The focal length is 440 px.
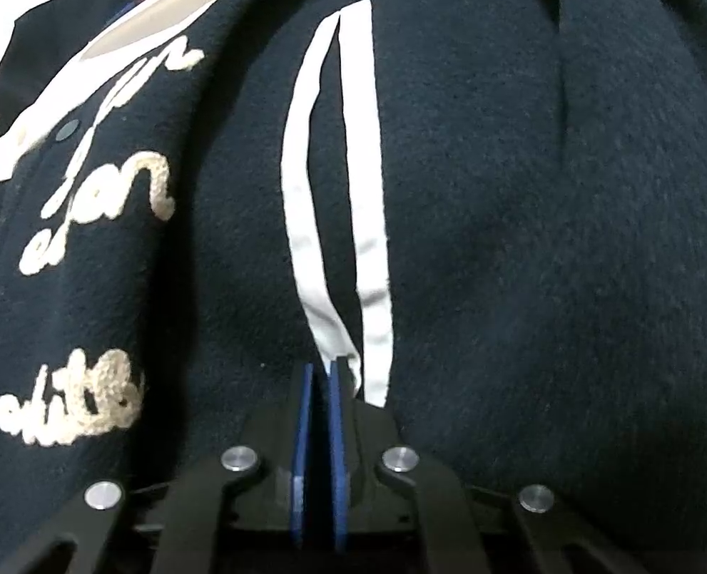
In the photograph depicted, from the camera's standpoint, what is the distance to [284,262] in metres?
0.11

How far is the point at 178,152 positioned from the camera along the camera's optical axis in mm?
121

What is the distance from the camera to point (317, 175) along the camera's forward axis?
112 millimetres

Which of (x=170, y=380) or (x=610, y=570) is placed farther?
(x=170, y=380)

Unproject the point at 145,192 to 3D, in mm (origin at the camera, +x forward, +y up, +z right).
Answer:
(113, 27, -59)

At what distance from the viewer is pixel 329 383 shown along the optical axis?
101 millimetres

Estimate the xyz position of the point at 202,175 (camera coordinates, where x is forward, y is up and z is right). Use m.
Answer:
(0.124, 0.034, -0.046)

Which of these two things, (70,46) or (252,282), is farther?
(70,46)

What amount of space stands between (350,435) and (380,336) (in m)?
0.03

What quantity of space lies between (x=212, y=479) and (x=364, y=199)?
0.07 metres

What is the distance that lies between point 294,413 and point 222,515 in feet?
0.11

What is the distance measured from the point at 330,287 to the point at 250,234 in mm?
27

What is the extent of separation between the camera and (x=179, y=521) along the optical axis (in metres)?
0.06

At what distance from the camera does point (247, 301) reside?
114 mm

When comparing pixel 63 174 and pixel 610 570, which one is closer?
pixel 610 570

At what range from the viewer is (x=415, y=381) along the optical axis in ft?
0.33

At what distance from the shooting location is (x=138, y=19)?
0.20 m

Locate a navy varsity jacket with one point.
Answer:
(538, 148)
